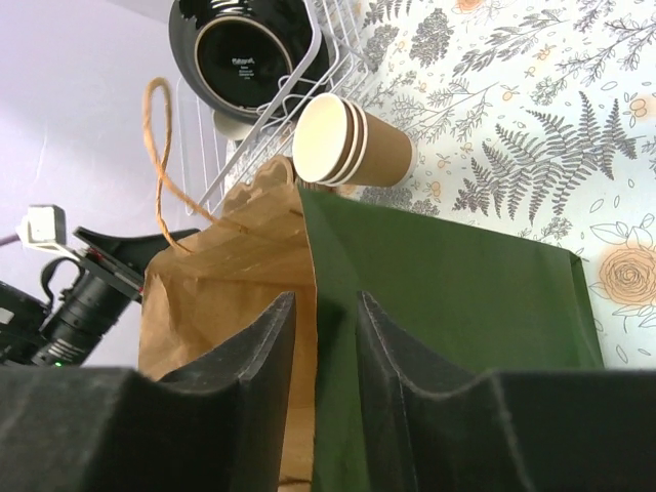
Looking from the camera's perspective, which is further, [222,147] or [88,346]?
[222,147]

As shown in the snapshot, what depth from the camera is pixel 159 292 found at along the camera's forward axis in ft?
0.88

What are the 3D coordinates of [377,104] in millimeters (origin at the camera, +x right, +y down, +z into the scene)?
(62, -185, 507)

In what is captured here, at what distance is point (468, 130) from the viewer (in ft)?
1.31

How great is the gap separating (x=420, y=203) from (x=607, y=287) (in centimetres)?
19.7

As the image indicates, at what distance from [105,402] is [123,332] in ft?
2.79

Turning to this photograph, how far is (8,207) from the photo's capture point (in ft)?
2.22

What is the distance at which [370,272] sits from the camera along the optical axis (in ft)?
0.57

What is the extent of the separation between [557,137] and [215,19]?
1.348 ft

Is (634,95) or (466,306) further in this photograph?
(634,95)

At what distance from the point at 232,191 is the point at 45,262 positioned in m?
0.38

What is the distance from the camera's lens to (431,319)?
18.9cm

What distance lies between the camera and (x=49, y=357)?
409mm

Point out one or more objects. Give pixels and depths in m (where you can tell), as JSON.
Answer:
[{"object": "wire rack", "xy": [330, 46]}, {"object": "black dish", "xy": [244, 64], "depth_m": 0.535}]

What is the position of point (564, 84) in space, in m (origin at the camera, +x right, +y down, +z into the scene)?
(0.196, -0.138, 0.331)

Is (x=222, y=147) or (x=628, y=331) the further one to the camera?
(x=222, y=147)

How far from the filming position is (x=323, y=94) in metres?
0.40

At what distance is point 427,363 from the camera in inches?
3.28
